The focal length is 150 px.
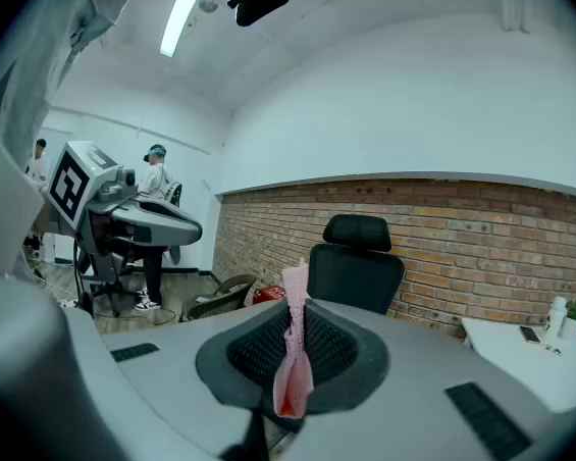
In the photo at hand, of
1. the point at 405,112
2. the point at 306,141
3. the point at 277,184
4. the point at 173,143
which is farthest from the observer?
the point at 173,143

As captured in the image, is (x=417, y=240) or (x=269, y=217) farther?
(x=269, y=217)

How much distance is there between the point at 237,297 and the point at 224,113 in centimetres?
372.5

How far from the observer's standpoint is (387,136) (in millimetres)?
793

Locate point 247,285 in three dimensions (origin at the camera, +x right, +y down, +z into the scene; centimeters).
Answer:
(-29.9, 40.0, 108.9)

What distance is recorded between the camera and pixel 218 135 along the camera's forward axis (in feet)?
9.26

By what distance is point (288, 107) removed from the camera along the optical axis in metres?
1.58

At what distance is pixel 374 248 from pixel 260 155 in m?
1.69

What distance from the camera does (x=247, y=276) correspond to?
1335 mm

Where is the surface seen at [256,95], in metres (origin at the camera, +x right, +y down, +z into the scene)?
(-0.657, -2.637, 2.372)

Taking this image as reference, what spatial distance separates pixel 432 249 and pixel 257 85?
3547mm

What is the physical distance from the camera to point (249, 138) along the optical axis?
2142 mm

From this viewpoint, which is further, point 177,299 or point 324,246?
point 177,299

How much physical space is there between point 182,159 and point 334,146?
2.82 metres

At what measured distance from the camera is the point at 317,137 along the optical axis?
1.21 meters

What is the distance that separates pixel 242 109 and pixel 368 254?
11.815 feet

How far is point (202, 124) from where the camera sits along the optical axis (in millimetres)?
2546

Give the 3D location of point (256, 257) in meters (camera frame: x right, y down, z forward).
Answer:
(-0.390, 0.335, 1.880)

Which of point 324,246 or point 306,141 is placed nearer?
point 324,246

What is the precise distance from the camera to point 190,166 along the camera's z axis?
2566 mm

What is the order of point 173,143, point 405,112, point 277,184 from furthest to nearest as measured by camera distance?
point 173,143
point 277,184
point 405,112

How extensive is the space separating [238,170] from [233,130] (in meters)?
1.29

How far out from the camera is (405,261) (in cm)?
81.2
